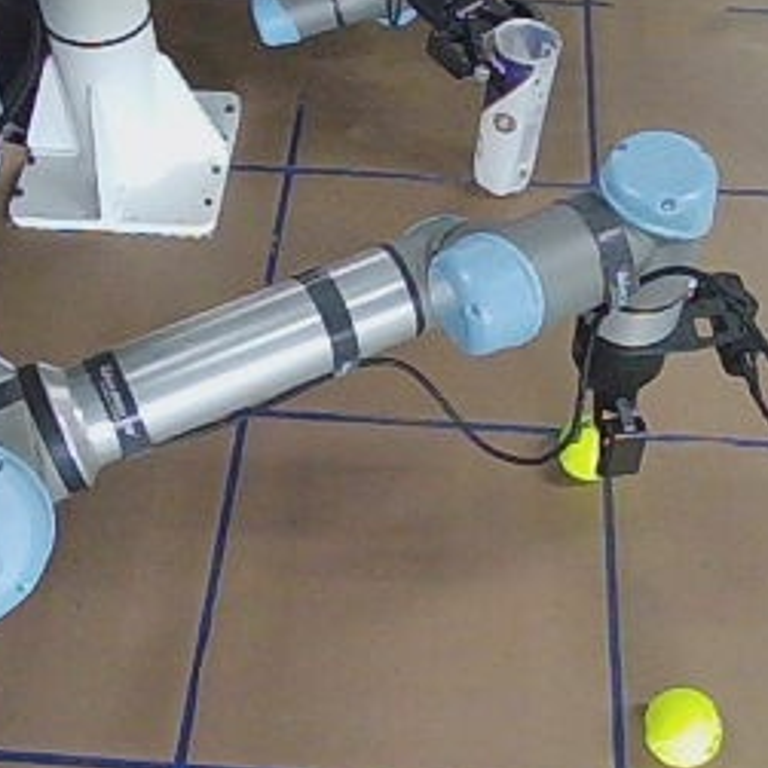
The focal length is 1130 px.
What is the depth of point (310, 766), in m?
1.023
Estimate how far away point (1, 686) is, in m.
1.065
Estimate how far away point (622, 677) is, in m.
1.073
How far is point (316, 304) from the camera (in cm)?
81.0
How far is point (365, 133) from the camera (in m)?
1.518
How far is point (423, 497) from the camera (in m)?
1.187
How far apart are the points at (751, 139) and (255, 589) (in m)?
0.920
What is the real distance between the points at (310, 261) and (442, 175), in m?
0.223
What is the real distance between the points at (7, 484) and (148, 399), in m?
0.189
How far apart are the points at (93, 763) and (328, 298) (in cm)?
49.9
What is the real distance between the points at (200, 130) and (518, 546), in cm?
69.0
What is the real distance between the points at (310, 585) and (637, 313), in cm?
47.3
